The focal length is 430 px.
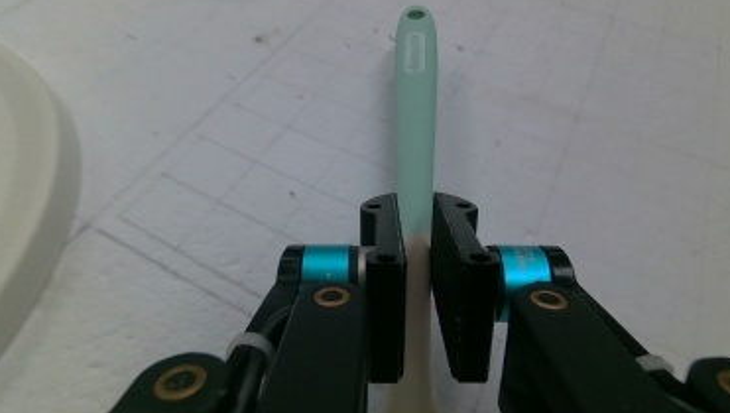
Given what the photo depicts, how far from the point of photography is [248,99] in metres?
0.17

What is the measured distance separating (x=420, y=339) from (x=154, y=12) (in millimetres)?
197

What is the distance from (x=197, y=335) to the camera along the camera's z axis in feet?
0.37

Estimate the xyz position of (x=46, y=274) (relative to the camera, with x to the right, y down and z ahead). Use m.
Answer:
(-0.090, 0.019, 0.122)

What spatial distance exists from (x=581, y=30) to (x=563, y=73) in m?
0.04

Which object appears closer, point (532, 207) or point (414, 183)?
point (414, 183)

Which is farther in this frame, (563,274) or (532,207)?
(532,207)

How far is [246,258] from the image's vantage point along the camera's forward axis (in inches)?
5.00

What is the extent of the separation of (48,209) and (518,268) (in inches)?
5.14

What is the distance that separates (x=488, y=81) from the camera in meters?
0.18

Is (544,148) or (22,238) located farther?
(544,148)

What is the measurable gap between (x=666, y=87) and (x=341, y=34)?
0.466ft

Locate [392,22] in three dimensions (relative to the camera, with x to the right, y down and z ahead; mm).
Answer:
(13, -87, 201)

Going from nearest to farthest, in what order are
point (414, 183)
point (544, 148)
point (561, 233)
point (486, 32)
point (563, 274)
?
point (563, 274)
point (414, 183)
point (561, 233)
point (544, 148)
point (486, 32)

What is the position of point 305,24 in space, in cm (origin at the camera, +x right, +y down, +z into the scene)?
(-2.7, -8.4, 19.9)

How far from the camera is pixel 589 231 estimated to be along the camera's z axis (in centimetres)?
13.4

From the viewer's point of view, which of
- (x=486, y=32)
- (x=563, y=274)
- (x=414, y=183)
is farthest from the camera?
(x=486, y=32)

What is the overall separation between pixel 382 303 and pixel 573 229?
8.7cm

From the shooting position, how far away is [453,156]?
0.499ft

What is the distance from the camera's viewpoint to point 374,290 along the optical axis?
0.246ft

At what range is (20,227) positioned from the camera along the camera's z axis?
0.12 meters

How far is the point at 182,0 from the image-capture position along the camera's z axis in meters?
0.21

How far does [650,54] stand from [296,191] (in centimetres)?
17.2
